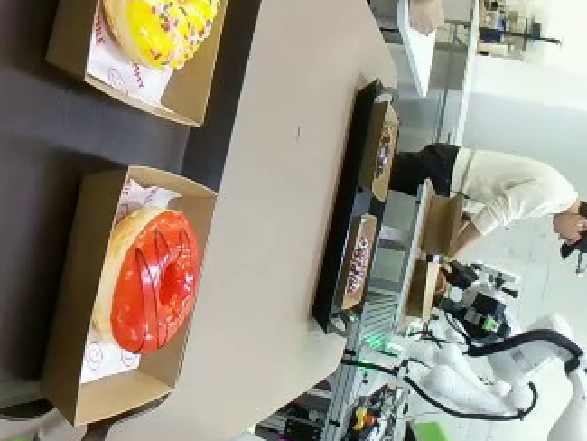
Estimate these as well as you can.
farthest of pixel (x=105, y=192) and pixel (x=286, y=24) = pixel (x=286, y=24)
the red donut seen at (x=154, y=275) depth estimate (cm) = 39.1
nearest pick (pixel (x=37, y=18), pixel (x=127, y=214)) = pixel (x=37, y=18)
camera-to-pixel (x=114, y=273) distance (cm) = 36.0
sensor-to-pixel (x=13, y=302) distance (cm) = 31.9
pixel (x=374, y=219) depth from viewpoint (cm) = 106.9
